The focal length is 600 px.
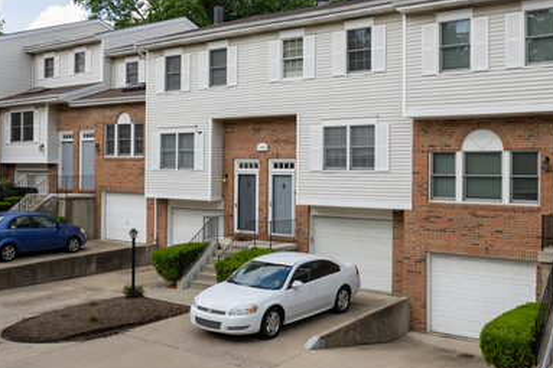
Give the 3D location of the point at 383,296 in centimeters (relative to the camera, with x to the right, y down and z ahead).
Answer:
(274, 287, 1575)

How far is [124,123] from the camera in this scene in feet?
76.3

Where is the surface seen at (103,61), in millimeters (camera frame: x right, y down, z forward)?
(-7772, -5502, 26149)

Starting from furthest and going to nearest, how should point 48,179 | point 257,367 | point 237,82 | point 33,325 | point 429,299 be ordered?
point 48,179, point 237,82, point 429,299, point 33,325, point 257,367

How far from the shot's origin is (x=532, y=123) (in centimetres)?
1369

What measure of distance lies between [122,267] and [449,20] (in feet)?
44.0

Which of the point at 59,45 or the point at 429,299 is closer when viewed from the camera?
the point at 429,299

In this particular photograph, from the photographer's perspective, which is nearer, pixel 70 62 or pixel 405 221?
pixel 405 221

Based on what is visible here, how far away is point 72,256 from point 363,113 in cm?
1029

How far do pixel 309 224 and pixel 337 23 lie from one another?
586 centimetres

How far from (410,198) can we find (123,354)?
8.07 metres

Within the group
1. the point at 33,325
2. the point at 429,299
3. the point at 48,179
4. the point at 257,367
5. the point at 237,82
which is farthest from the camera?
the point at 48,179

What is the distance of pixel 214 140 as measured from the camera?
19.5 metres

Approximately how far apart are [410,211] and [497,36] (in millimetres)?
4709

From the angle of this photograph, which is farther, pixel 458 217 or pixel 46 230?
pixel 46 230

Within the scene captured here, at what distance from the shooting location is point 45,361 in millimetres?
10434

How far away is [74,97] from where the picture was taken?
2476 centimetres

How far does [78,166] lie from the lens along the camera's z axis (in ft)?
82.4

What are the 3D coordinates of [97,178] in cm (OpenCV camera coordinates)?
(-735, -25, 2430)

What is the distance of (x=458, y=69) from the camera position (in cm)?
1422

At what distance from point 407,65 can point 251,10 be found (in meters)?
25.8

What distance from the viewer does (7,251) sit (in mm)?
18025

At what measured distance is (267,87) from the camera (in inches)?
712
